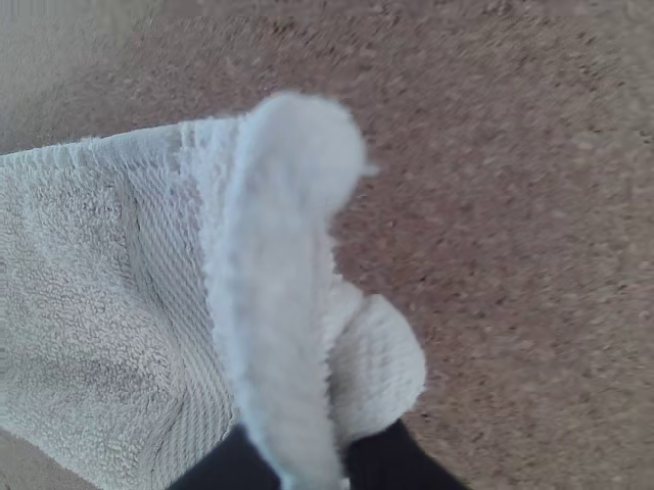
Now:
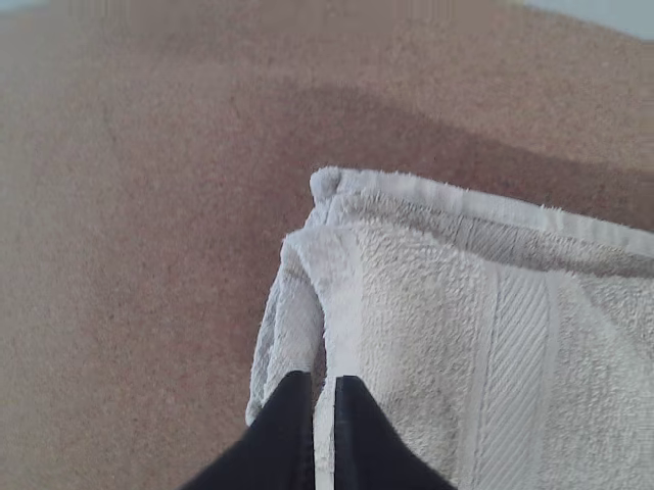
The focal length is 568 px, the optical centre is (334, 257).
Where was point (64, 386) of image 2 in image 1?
out of view
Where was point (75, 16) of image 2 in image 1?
out of view
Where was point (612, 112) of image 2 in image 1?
out of view
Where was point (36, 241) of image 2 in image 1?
out of view
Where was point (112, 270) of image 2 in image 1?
out of view
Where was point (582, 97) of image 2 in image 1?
out of view
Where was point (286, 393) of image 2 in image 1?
on the gripper
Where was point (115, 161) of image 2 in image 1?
out of view
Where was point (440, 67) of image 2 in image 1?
out of view
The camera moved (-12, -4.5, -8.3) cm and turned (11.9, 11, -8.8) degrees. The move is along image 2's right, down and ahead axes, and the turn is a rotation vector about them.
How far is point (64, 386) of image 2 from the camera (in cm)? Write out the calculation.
Same point in image 1: out of view, so can't triangulate
Estimated depth ≈ 26.5 cm
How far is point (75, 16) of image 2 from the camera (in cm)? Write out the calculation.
Same point in image 1: out of view, so can't triangulate
Estimated depth ≈ 33.4 cm
